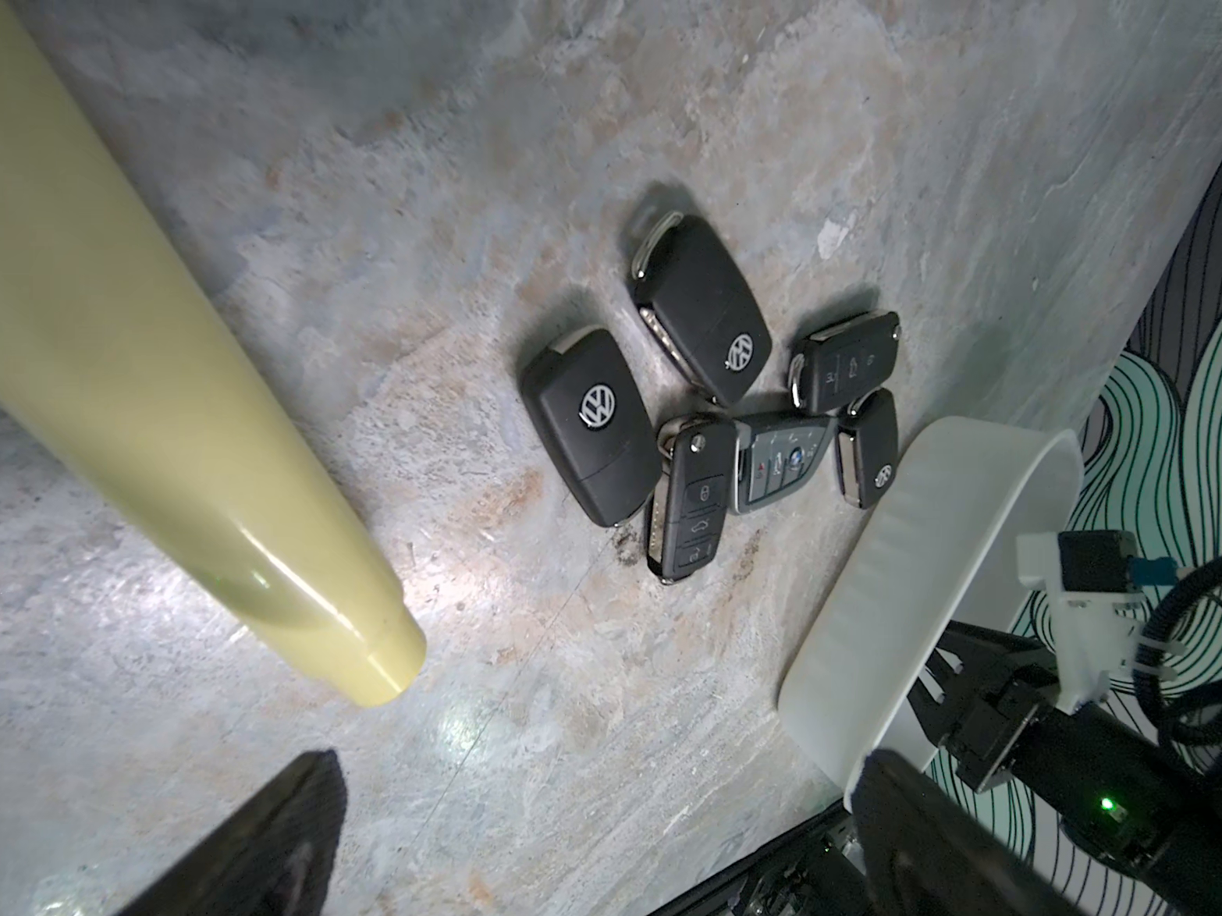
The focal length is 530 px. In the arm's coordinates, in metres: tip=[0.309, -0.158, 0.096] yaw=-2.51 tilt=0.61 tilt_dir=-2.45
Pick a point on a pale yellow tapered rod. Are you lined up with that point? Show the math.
Pale yellow tapered rod: pixel (12, 245)
Going straight down, the gripper lands at: (430, 548)
Offset right in the picture: about -0.058 m
Offset up in the picture: about 0.083 m
Picture right, in the arm's axes = (cos(yaw), sin(yaw)) = (cos(-2.51), sin(-2.51)) = (-0.807, -0.590)
Picture up, in the arm's axes = (-sin(yaw), cos(yaw)) = (0.590, -0.807)
Move = offset right * picture right + offset up * picture up = -0.058 * (-0.807, -0.590) + 0.083 * (0.590, -0.807) = (0.096, -0.033) m
New position = tip + move = (0.309, -0.158) + (0.096, -0.033) = (0.405, -0.191) m
Length of the move = sqrt(0.096^2 + (-0.033)^2) = 0.102 m
Lined up (within 0.02 m)? 0.102 >= 0.02, so no
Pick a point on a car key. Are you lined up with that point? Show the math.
Car key: pixel (699, 440)
Going straight down, the gripper lands at: (430, 548)
Offset right in the picture: about 0.095 m
Offset up in the picture: about 0.017 m
Picture right, in the arm's axes = (cos(yaw), sin(yaw)) = (cos(-2.51), sin(-2.51)) = (-0.807, -0.590)
Picture up, in the arm's axes = (-sin(yaw), cos(yaw)) = (0.590, -0.807)
Move = offset right * picture right + offset up * picture up = 0.095 * (-0.807, -0.590) + 0.017 * (0.590, -0.807) = (-0.067, -0.070) m
New position = tip + move = (0.309, -0.158) + (-0.067, -0.070) = (0.242, -0.228) m
Length of the move = sqrt((-0.067)^2 + (-0.070)^2) = 0.097 m
Lined up (within 0.02 m)? 0.097 >= 0.02, so no
